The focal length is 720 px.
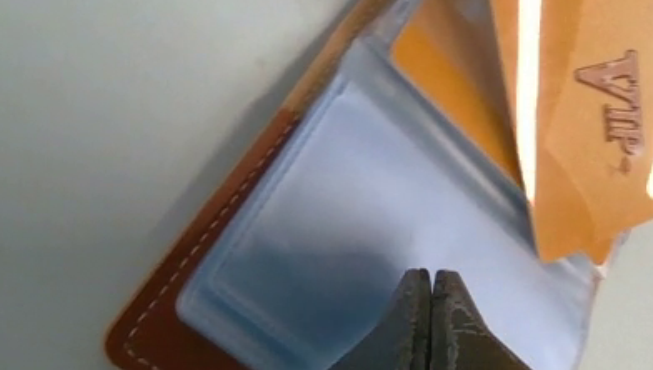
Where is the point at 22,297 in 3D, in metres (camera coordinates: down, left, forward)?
(0.019, 0.050, 0.128)

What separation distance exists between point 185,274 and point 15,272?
0.028 meters

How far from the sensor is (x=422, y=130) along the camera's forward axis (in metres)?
0.160

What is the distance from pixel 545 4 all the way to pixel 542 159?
0.121 feet

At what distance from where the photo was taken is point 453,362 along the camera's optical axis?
0.092 metres

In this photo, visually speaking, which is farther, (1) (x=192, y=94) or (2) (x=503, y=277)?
(2) (x=503, y=277)

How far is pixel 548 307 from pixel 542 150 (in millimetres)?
42

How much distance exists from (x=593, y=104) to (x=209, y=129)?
0.284 feet

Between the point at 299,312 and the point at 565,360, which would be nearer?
the point at 299,312

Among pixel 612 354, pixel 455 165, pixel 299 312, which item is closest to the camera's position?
pixel 299 312

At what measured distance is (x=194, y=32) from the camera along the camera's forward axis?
147 millimetres

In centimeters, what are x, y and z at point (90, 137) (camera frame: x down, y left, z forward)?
(-0.8, 4.1, 13.6)

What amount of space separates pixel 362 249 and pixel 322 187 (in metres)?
0.016

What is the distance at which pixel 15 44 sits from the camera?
0.132 m

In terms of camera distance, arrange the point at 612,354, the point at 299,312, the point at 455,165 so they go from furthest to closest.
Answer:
the point at 612,354
the point at 455,165
the point at 299,312

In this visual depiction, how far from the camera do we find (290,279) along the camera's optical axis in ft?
0.477

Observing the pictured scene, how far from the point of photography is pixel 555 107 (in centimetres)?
16.0

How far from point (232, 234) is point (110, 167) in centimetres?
2.5

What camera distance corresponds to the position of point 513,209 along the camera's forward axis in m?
0.172

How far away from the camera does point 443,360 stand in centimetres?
9.4

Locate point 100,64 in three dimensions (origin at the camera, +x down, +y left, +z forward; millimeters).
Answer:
(-22, 40, 138)

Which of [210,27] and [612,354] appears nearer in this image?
[210,27]

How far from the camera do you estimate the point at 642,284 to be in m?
0.210
